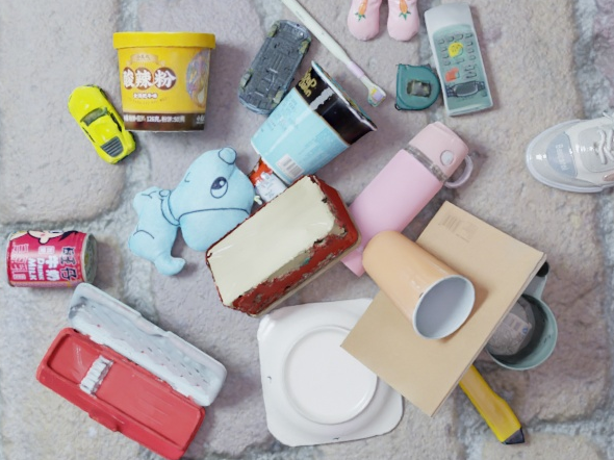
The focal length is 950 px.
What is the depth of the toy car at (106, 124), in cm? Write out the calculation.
Opposite edges: (76, 87), (124, 158)
Actual size ≈ 10.3 cm
Apparent size = sqrt((124 - 76)^2 + (158 - 87)^2) = 86 px
Depth = focal length * actual size / apparent size = 950 * 10.3 / 86 = 113.8 cm
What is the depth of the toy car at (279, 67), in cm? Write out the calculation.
Opposite edges: (299, 23), (249, 110)
Actual size ≈ 12.1 cm
Apparent size = sqrt((299 - 249)^2 + (110 - 23)^2) = 100 px
Depth = focal length * actual size / apparent size = 950 * 12.1 / 100 = 115.0 cm
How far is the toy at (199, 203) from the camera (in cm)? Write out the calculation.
Opposite edges: (131, 252), (238, 166)
Actual size ≈ 16.2 cm
Apparent size = sqrt((238 - 131)^2 + (252 - 166)^2) = 137 px
Depth = focal length * actual size / apparent size = 950 * 16.2 / 137 = 112.3 cm
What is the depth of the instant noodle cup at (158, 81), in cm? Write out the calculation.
Opposite edges: (112, 45), (215, 45)
Actual size ≈ 12.0 cm
Apparent size = 215 - 112 = 103 px
Depth = focal length * actual size / apparent size = 950 * 12.0 / 103 = 110.7 cm
